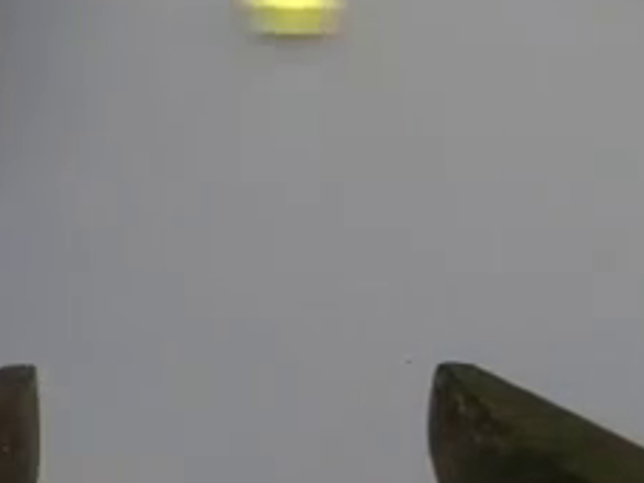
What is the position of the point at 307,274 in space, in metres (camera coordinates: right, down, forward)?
(-0.007, 0.012, 0.339)

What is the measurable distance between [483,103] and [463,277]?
10.2cm

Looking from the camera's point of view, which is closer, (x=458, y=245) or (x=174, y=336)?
(x=174, y=336)

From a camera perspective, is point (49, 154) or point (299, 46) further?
point (299, 46)

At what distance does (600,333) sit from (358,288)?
81mm

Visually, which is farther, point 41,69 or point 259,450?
point 41,69

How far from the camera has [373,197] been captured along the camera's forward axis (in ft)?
1.212

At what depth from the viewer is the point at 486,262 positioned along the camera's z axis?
0.351 m

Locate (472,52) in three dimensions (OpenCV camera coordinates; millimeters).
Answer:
(66, -86, 439)

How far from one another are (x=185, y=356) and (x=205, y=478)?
46mm

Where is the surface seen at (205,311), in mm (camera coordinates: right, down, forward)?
(-42, 25, 323)

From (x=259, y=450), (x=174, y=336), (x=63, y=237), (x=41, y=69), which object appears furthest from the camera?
(x=41, y=69)

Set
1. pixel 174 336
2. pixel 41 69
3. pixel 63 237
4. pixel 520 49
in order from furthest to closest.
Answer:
pixel 520 49 → pixel 41 69 → pixel 63 237 → pixel 174 336

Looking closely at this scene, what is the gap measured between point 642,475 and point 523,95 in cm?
35.4

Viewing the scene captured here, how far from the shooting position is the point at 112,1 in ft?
1.474

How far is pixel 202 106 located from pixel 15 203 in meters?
0.095

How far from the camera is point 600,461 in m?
0.083

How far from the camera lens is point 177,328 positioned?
31.6cm

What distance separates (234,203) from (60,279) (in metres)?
0.075

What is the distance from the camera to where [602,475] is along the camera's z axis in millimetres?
80

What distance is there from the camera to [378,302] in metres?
0.334

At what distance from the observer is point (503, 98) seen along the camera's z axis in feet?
1.369

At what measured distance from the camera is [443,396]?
10.6 centimetres
